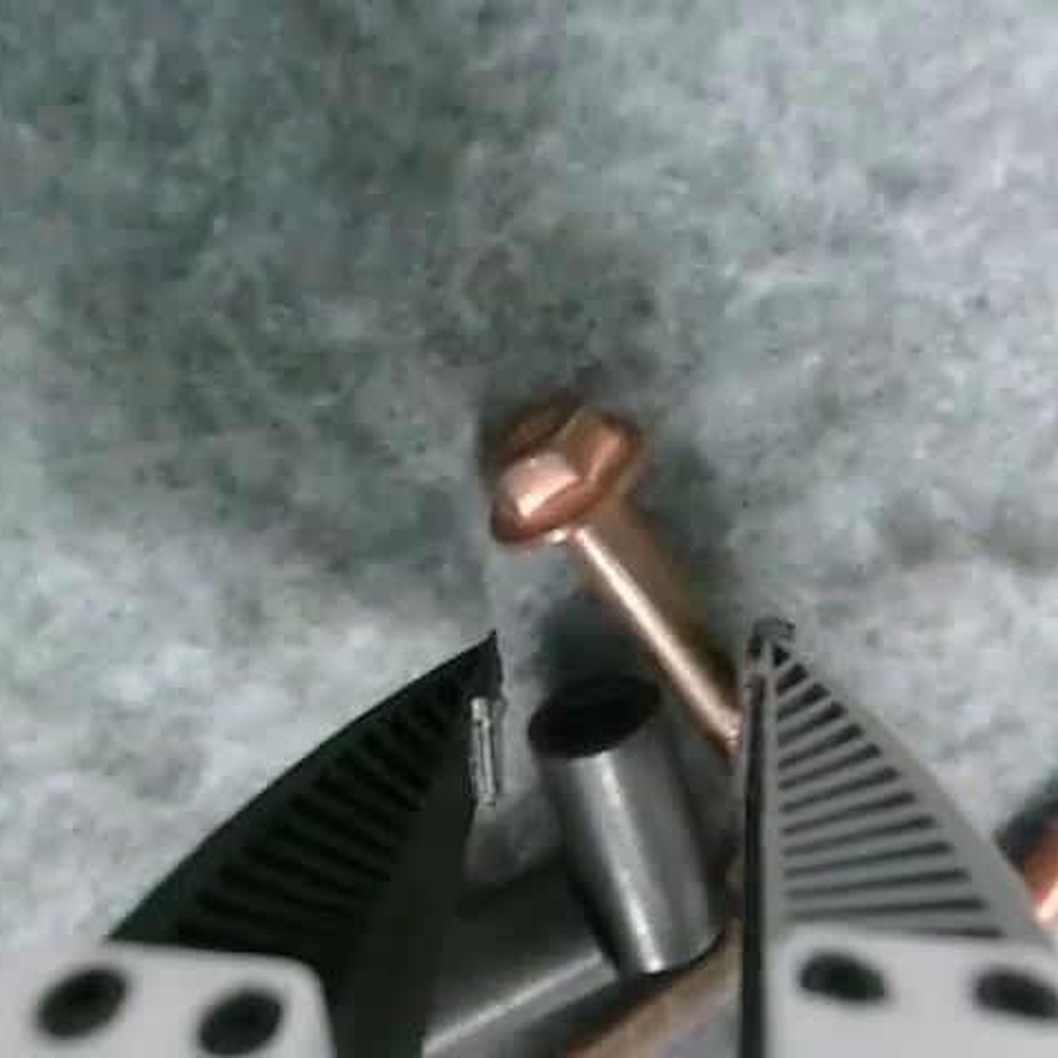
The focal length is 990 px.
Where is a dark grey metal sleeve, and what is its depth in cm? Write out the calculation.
Location: (602, 737)
Endpoints: (584, 682), (673, 967)
Apparent size = √((673 - 584)² + (967 - 682)²) = 299 px
True size ≈ 3.6 cm
Depth = focal length × true size / apparent size = 990 × 3.6 / 299 = 11.9 cm
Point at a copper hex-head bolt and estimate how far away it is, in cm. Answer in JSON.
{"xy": [563, 463], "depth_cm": 10.7}
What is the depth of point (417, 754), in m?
0.11
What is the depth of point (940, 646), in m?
0.13
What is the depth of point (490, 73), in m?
0.11
